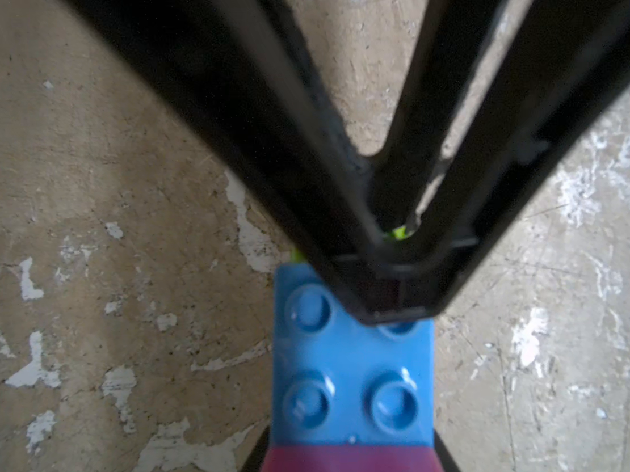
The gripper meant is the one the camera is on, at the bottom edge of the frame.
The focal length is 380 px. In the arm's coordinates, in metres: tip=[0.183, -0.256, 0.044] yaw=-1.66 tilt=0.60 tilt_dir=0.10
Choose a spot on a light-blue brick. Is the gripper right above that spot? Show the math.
Light-blue brick: at (356, 371)
Where the gripper would land: (367, 401)
Offset right in the image ≈ 0.004 m
Offset up in the image ≈ 0.022 m
Image right, in the arm's axes = (cos(yaw), sin(yaw)) = (cos(-1.66), sin(-1.66)) = (-0.089, -0.996)
Image up, in the arm's axes = (-sin(yaw), cos(yaw)) = (0.996, -0.089)
Move = offset right · image right + offset up · image up = 0.004 · (-0.089, -0.996) + 0.022 · (0.996, -0.089) = (0.022, -0.006) m
New position = tip + move = (0.183, -0.256) + (0.022, -0.006) = (0.205, -0.262) m
Length of the move = √(0.022² + (-0.006)²) = 0.023 m
Lined up (within 0.02 m)? 0.023 ≥ 0.02, so no
